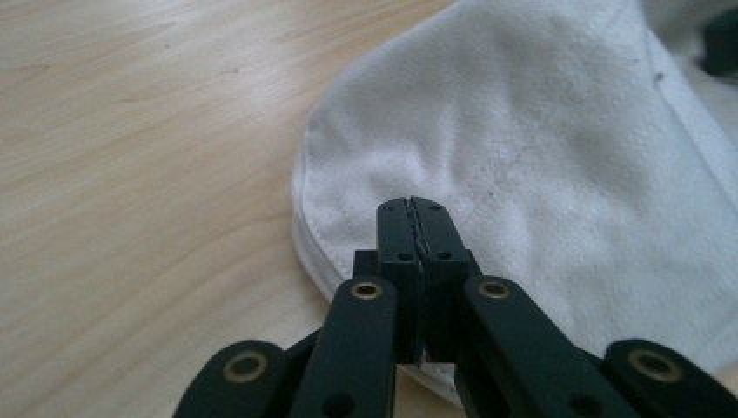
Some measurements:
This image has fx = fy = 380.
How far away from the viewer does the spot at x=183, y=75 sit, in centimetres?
Roughly 20.4 cm from the viewpoint.
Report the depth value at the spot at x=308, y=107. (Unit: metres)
Looks like 0.200 m.
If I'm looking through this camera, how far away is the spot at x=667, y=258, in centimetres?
Close to 13.2 cm.
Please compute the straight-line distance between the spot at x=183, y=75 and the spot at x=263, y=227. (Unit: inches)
The distance is about 4.3 in.
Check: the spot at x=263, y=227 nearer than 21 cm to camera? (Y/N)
Y
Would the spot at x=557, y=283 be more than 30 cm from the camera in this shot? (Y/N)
N
